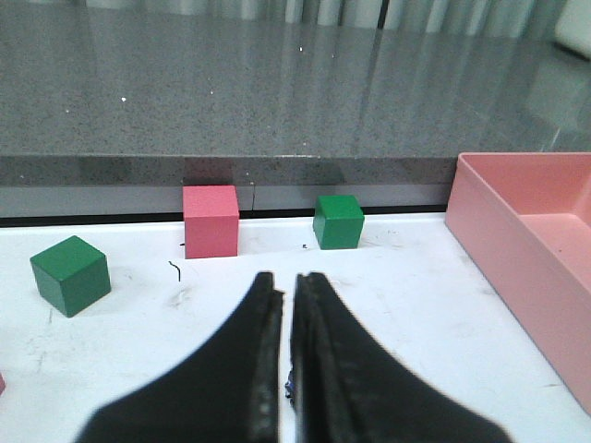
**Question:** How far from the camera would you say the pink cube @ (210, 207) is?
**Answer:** 50.3cm

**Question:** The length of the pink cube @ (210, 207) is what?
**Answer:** 8.3cm

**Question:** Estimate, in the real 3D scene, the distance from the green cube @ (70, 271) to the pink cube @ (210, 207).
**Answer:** 15.2cm

